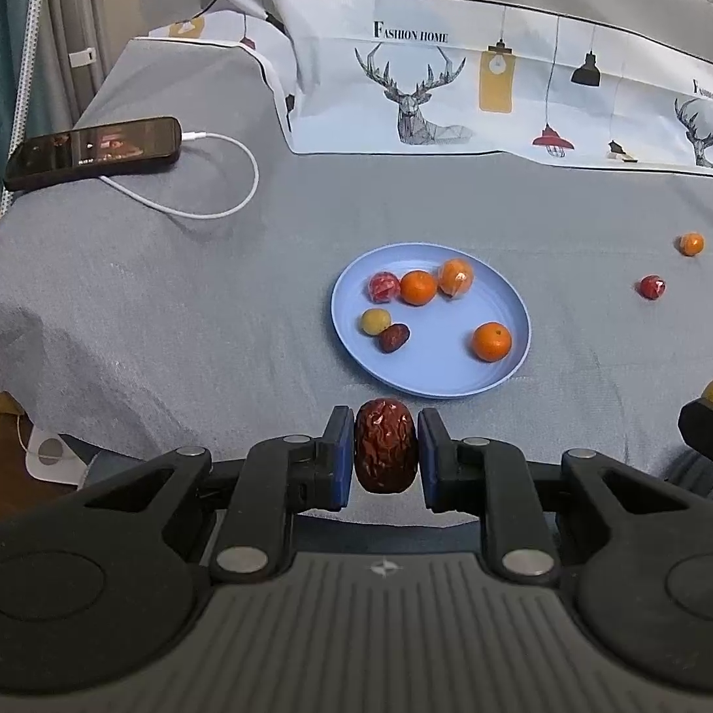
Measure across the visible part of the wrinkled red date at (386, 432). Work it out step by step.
Real size ≈ 2.7 cm
Edges: (386, 398), (386, 493)
Size in the image = 493 - 398 = 95 px
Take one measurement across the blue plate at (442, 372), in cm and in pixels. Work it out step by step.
Real size ≈ 19.6 cm
Edges: (340, 275), (520, 365)
Size in the image = √((520 - 340)² + (365 - 275)²) = 201 px
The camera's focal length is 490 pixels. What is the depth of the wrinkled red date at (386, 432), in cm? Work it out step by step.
Distance = focal length · real size / size in the image = 490 · 2.7 / 95 = 13.9 cm
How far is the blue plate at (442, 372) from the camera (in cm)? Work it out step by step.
Distance = focal length · real size / size in the image = 490 · 19.6 / 201 = 47.8 cm
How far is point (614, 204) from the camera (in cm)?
68.2
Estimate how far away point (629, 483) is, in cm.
8.1
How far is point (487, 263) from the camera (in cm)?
56.1
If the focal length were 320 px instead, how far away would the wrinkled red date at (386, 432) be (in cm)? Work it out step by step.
Distance = focal length · real size / size in the image = 320 · 2.7 / 95 = 9.1 cm
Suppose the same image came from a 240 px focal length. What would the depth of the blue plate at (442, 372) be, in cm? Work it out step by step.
Distance = focal length · real size / size in the image = 240 · 19.6 / 201 = 23.4 cm
